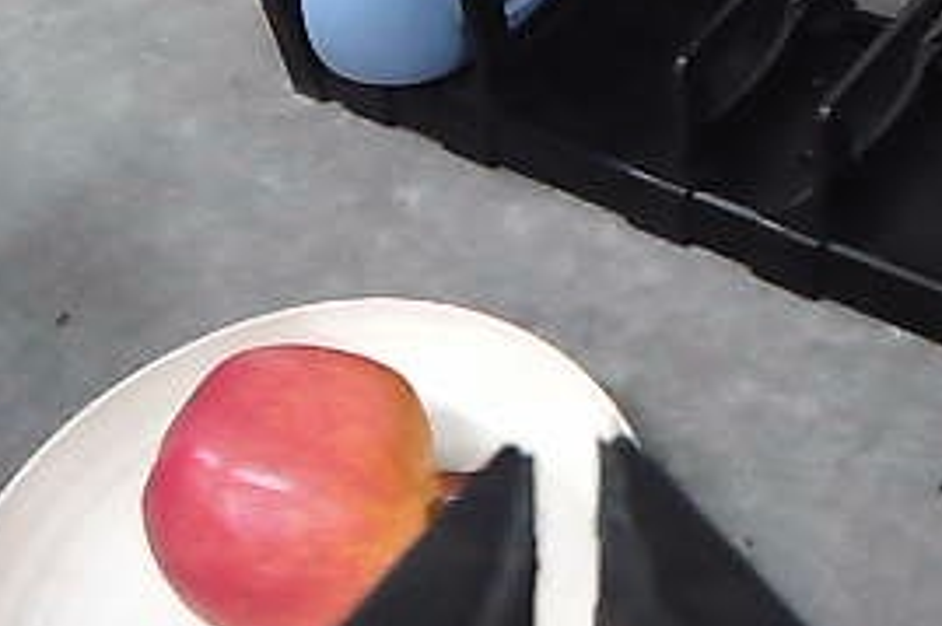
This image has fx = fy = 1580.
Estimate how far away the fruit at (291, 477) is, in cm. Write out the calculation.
Actual size ≈ 7.7 cm
Edges: (182, 599), (389, 371)
Apparent size = sqrt((389 - 182)^2 + (599 - 371)^2) = 308 px
Distance from the camera = focal length * actual size / apparent size = 1580 * 7.7 / 308 = 39.5 cm
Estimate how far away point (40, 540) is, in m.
0.45
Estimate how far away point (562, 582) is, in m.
0.43
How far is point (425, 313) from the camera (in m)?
0.48
